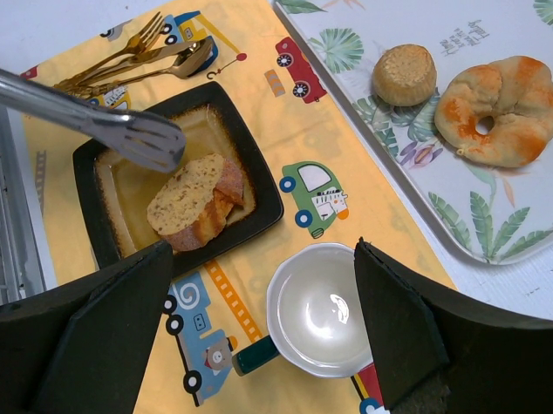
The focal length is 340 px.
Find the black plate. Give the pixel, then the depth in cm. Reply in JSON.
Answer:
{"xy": [258, 176], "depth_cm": 35.2}

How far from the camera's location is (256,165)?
1.167 feet

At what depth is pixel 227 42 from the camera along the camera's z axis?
0.447 metres

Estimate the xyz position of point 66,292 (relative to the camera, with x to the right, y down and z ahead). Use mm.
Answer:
(-55, 22, 88)

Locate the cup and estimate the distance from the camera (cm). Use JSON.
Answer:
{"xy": [321, 312], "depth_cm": 23.6}

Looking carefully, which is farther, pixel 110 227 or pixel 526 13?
pixel 526 13

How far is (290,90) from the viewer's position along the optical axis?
16.08 inches

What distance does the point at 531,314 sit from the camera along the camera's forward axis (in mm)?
295

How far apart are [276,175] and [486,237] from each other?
21.6 centimetres

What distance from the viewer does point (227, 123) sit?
38.2 centimetres

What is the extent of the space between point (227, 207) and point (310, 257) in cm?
13.3

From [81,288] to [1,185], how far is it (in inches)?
17.29

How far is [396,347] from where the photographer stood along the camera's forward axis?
0.098 metres

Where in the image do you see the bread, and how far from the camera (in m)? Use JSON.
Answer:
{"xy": [194, 202], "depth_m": 0.336}

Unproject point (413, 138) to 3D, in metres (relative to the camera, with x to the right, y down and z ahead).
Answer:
(0.145, -0.073, 0.362)

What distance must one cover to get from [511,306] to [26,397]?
1.156 ft

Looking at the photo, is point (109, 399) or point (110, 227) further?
point (110, 227)

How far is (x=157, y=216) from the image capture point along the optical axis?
342 mm

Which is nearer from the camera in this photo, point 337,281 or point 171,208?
point 337,281

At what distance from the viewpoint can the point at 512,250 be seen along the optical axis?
0.312 meters
